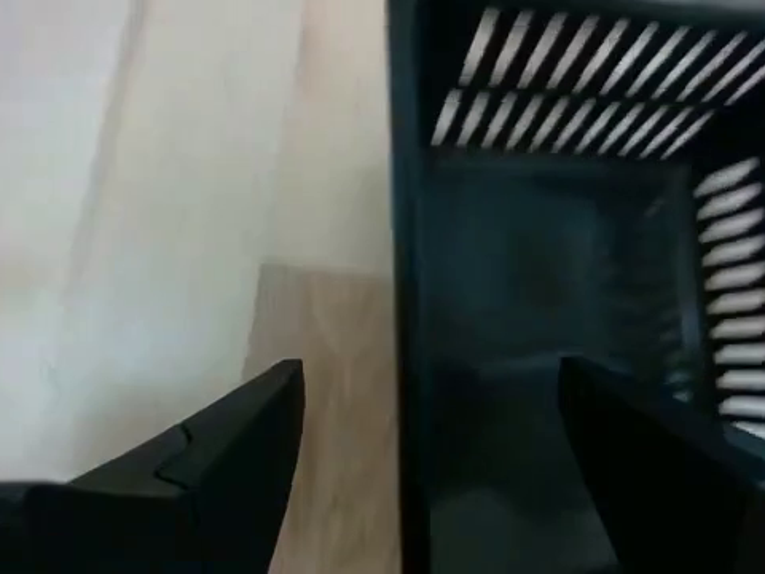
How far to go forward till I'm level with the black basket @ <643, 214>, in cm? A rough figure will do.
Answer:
5
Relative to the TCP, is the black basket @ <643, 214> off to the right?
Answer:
Yep
